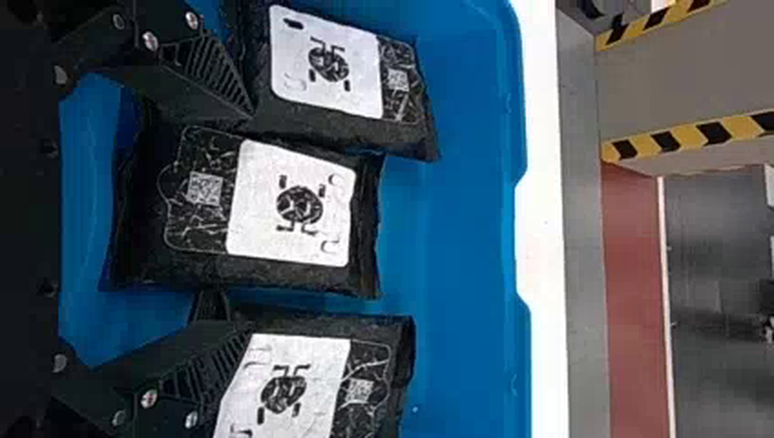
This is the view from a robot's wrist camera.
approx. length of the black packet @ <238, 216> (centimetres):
13
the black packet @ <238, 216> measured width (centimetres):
7
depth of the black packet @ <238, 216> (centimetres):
20
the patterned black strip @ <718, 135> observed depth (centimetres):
178
